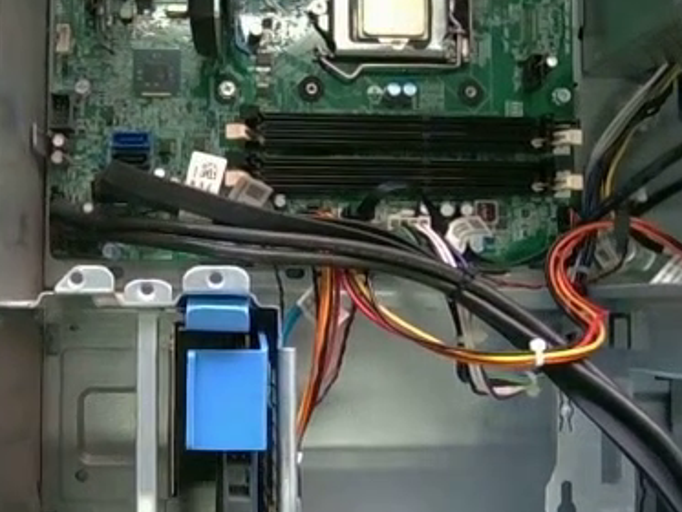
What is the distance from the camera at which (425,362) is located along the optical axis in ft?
1.17

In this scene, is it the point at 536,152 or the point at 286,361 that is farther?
the point at 536,152

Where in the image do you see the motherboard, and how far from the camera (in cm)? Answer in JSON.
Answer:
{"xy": [357, 19], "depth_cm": 34.1}

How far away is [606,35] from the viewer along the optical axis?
35.4cm

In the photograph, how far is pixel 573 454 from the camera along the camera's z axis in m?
0.30

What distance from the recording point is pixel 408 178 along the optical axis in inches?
13.19

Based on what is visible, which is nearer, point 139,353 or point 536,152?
point 139,353

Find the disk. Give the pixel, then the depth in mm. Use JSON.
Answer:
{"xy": [223, 395], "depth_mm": 184}

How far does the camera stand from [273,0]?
1.116ft

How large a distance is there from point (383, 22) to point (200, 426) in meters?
0.23

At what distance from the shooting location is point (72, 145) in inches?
12.44

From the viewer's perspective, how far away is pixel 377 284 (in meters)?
0.35

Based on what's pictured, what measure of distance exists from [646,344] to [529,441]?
8.6cm

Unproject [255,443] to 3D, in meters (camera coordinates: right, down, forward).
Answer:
(-0.022, 0.049, 0.185)

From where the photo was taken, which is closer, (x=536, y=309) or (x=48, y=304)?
(x=48, y=304)

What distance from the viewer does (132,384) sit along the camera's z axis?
0.33 meters

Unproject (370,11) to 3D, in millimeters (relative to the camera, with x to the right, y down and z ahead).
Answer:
(13, -112, 342)

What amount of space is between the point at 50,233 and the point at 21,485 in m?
0.11

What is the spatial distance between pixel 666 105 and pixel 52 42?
11.61 inches
